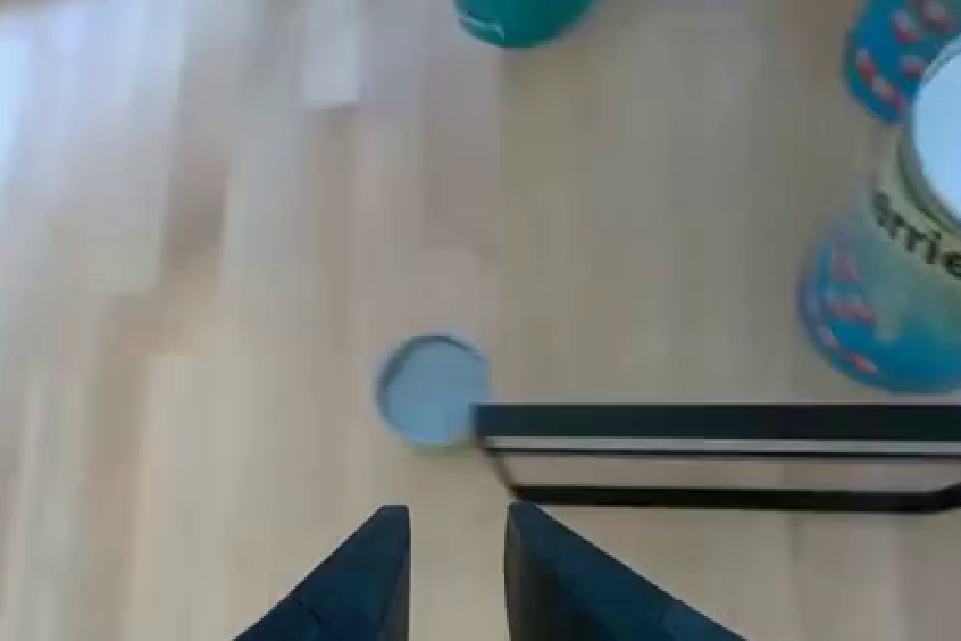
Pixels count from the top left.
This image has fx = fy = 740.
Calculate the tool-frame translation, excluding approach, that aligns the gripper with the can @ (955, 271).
Right 5.0 inches / up 1.0 inches

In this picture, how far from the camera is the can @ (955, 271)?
6.9 inches

